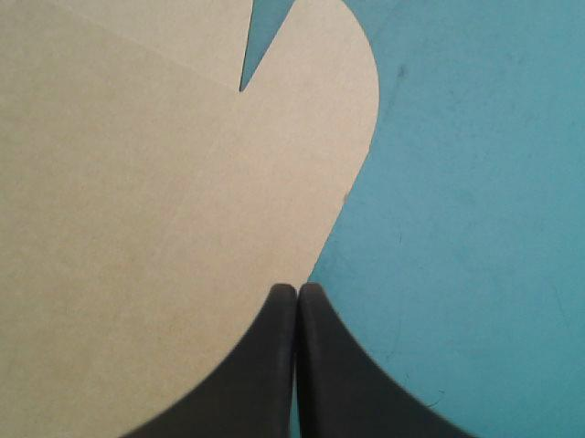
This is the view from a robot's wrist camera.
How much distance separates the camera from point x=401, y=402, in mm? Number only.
69
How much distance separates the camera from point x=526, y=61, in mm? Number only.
339
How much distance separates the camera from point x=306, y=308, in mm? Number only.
102
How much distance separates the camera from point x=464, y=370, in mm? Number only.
309
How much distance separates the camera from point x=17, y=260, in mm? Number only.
299
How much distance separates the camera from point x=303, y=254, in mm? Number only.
311
